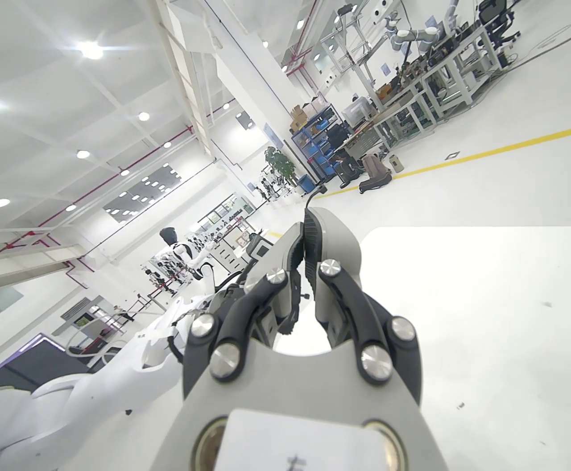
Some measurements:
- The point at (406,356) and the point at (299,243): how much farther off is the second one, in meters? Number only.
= 0.05
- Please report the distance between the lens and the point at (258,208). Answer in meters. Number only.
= 6.28
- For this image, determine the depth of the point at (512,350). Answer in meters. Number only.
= 0.30
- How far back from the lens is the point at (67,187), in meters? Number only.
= 4.90
